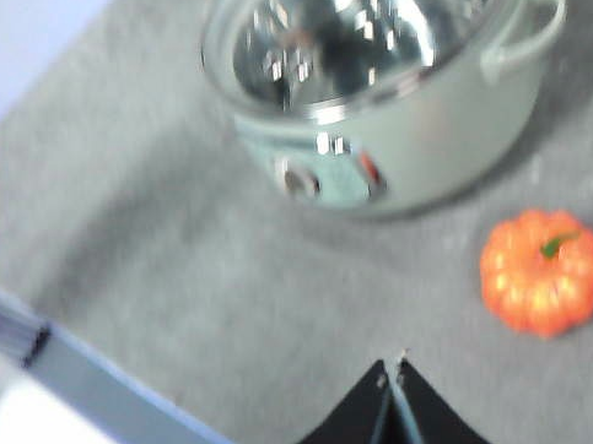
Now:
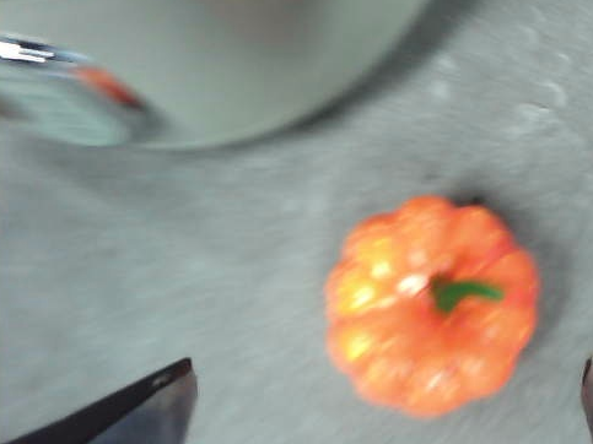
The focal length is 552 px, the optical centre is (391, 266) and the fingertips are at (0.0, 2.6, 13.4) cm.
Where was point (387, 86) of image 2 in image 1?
[501, 176]
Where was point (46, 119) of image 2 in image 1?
[327, 189]
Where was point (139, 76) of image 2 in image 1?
[382, 157]
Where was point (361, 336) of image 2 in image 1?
[501, 277]
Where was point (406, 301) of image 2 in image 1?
[525, 256]
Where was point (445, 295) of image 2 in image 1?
[547, 251]
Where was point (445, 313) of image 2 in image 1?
[548, 259]
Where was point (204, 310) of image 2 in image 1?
[399, 305]
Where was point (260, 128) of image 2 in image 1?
[434, 192]
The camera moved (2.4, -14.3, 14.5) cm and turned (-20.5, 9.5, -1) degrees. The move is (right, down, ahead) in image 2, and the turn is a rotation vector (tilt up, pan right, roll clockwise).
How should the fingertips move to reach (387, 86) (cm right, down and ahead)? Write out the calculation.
Match in image 1: (501, 176)
Lens distortion: small
With the camera's turn undone = (501, 176) rotated by (20.5, -9.5, 1) degrees = (419, -44)
Parallax in y = -44 - 86 = -130 px
Pixels from centre = -44 - 266 = -310 px
Depth = (focal length · move down - pixels from centre · move ahead) / parallax = (552 · (-14.3) - (-310) · 14.5) / (-130) = (-7893.6 - (-4495)) / (-130) = -3398.6 / (-130) = 26.1 cm
Right of the camera = (x - centre x) · depth / focal length = (387 - 391) · 26.1 / 552 = -0.2 cm
Down from the camera = (y - centre y) · depth / focal length = (86 - 266) · 26.1 / 552 = -8.5 cm
From the fingertips = (right, down, depth) - fingertips = (-0.2, -8.5, 26.1) - (0.0, 2.6, 13.4) = (-0.2, -11.1, 12.7) cm
Between the fingers? no
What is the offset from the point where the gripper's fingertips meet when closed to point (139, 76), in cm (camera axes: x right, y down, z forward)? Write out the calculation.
Match in image 1: (382, 157)
Lens distortion: small
With the camera's turn undone = (382, 157) rotated by (20.5, -9.5, 1) degrees = (284, -80)
Parallax in y = -80 - 76 = -156 px
Pixels from centre = -80 - 266 = -346 px
Depth = (focal length · move down - pixels from centre · move ahead) / parallax = (552 · (-14.3) - (-346) · 14.5) / (-156) = (-7893.6 - (-5017)) / (-156) = -2876.6 / (-156) = 18.4 cm
Right of the camera = (x - centre x) · depth / focal length = (139 - 391) · 18.4 / 552 = -8.4 cm
Down from the camera = (y - centre y) · depth / focal length = (76 - 266) · 18.4 / 552 = -6.3 cm
From the fingertips = (right, down, depth) - fingertips = (-8.4, -6.3, 18.4) - (0.0, 2.6, 13.4) = (-8.4, -8.9, 5.0) cm
Between the fingers? no
